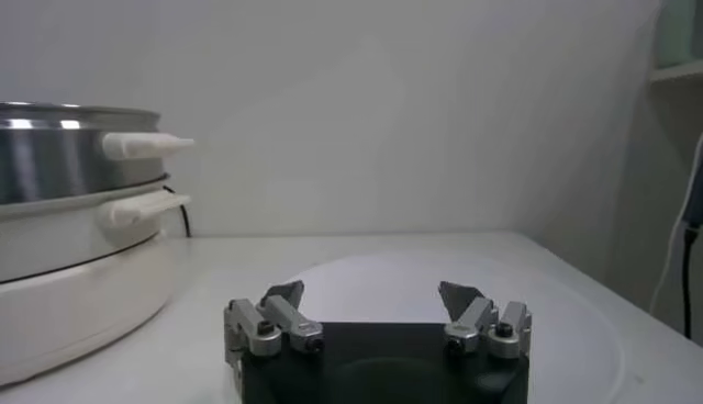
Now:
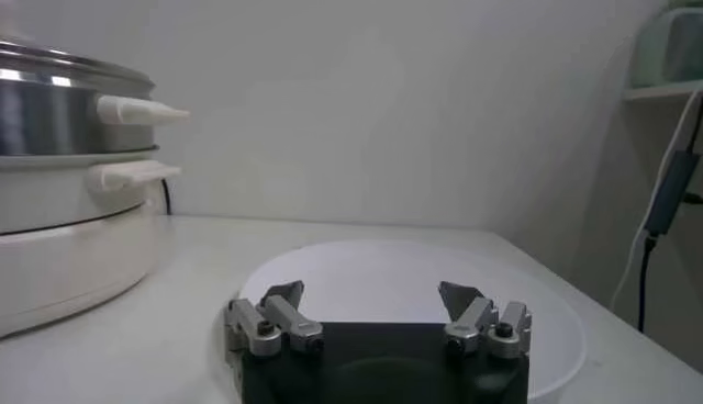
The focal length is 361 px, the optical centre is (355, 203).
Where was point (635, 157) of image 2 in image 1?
[666, 143]
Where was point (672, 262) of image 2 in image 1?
out of view
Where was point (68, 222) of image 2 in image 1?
[82, 261]
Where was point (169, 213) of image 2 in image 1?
[189, 236]
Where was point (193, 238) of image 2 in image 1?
[212, 261]
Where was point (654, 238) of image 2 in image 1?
[694, 230]
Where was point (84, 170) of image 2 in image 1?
[94, 209]
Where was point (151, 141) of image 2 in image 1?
[160, 171]
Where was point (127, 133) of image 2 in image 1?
[135, 167]
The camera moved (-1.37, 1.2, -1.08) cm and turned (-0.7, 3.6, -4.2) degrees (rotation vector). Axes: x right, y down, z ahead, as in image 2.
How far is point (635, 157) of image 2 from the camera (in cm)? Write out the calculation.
In image 1: (666, 143)
Lens distortion: small
Corrected for the turn = (666, 143) rotated by (0.7, -3.6, 4.2) degrees = (632, 163)
Parallax in y = 163 - 157 = 6 px, too small to triangulate
Estimated depth: about 70.3 cm
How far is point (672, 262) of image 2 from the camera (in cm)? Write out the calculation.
In image 1: out of view, so can't triangulate
Estimated depth: about 73.9 cm
